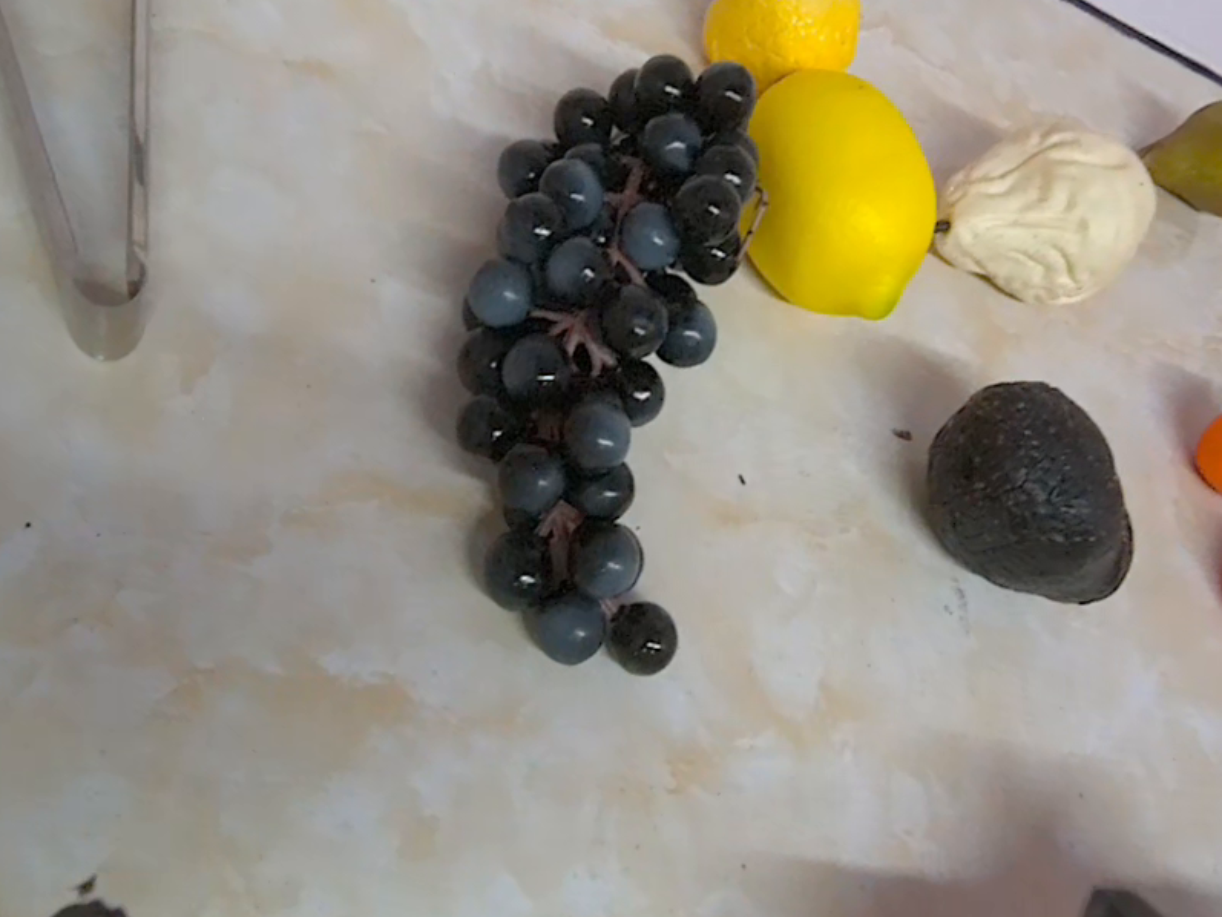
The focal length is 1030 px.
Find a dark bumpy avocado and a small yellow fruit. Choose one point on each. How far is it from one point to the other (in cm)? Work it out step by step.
Dark bumpy avocado: pixel (1020, 491), depth ~ 30.7 cm
Small yellow fruit: pixel (845, 178), depth ~ 32.1 cm
Offset across the image ~ 10.2 cm
Depth offset = 32.1 - 30.7 = 1.4 cm
Total distance = sqrt(offset across the image**2 + depth offset**2) = sqrt(10.2**2 + 1.4**2) = 10.3 cm
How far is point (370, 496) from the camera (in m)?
0.268
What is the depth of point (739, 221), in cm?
29.2
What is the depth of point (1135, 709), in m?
0.357
